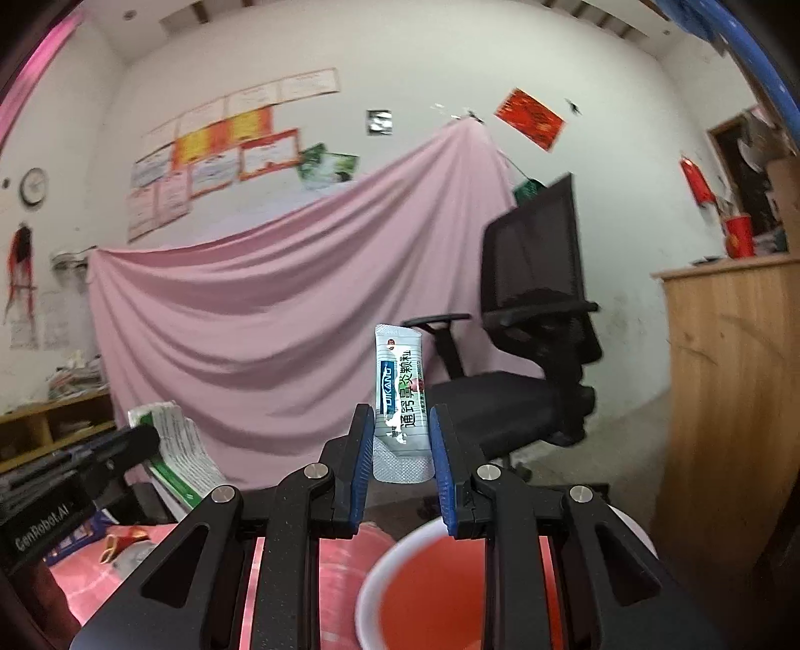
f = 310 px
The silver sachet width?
21 millimetres
